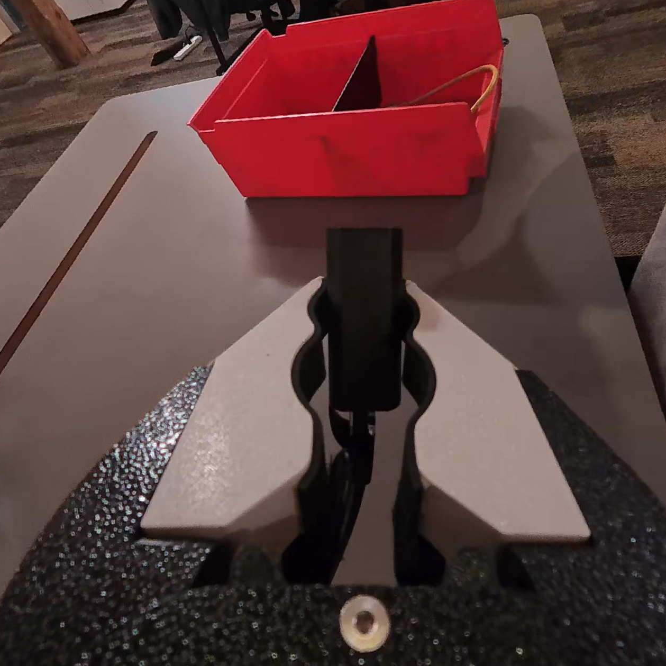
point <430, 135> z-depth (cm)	36.8
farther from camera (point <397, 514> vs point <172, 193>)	point <172, 193>
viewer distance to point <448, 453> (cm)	7.4
